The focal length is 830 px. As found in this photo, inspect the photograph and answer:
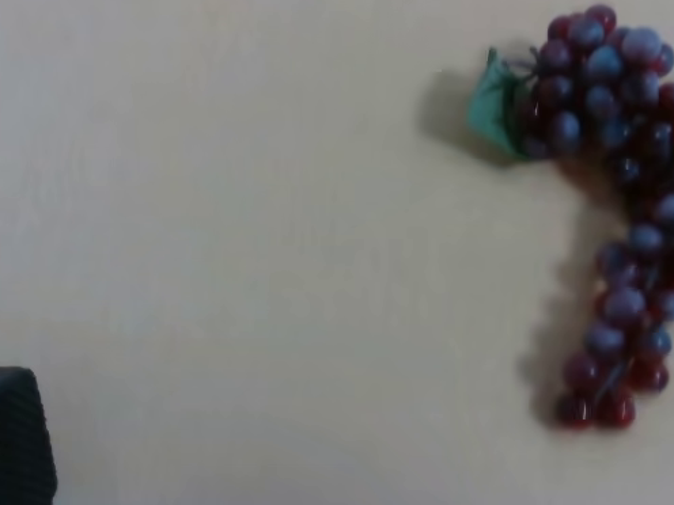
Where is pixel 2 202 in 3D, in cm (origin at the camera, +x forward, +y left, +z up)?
(41.7, 16.5, 2.5)

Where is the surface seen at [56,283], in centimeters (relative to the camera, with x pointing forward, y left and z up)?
(39.6, 13.2, -1.4)

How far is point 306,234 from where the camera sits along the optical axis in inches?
16.52

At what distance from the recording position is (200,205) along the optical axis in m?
0.424

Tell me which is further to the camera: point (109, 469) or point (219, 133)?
point (219, 133)

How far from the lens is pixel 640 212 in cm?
41.9

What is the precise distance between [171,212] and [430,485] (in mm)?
183

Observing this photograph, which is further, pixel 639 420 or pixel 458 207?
pixel 458 207

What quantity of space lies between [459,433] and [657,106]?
0.196 metres

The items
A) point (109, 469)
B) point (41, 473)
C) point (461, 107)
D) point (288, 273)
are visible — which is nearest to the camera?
point (41, 473)

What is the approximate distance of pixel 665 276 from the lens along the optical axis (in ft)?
1.277

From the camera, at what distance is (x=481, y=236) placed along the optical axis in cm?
42.6

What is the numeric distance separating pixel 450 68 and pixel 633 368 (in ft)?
0.688

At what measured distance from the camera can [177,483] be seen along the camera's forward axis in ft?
1.153

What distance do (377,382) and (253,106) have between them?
175 mm

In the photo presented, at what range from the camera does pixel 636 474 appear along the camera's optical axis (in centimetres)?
36.6

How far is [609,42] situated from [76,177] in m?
0.280

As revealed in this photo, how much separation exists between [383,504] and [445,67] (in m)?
0.259

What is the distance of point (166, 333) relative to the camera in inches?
15.19

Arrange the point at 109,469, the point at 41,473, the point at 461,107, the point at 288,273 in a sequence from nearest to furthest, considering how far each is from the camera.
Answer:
the point at 41,473
the point at 109,469
the point at 288,273
the point at 461,107

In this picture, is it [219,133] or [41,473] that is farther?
[219,133]

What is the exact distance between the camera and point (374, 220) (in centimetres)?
42.7

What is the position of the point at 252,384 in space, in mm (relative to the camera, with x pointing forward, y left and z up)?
(376, 38, -59)
